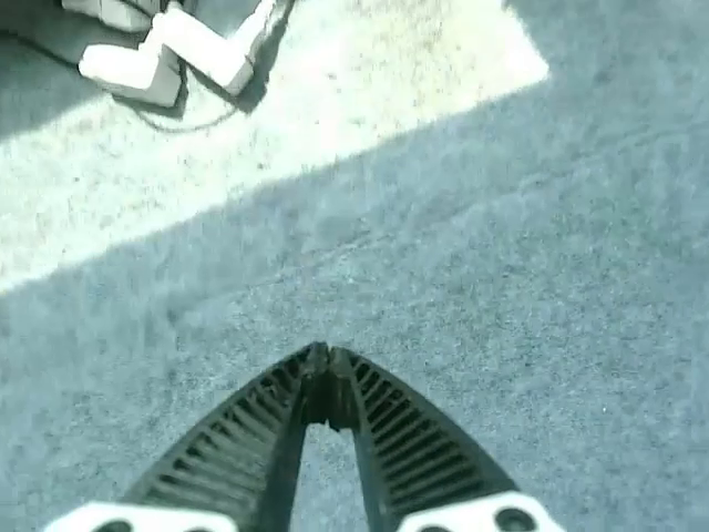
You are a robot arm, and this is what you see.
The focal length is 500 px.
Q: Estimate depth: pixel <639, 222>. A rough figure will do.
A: 26 centimetres
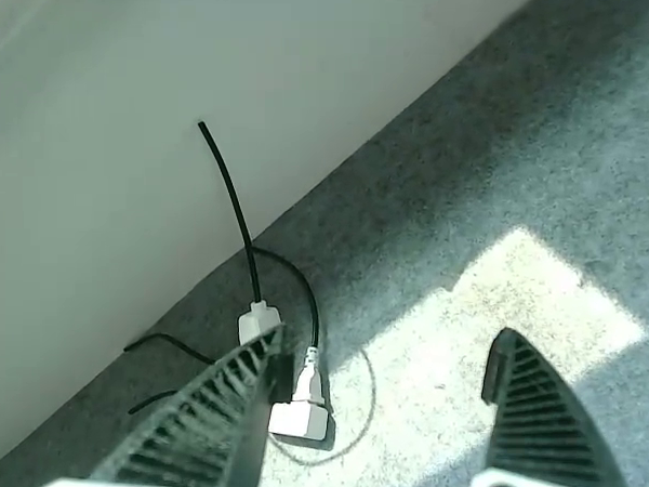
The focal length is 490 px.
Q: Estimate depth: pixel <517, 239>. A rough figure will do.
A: 33 centimetres
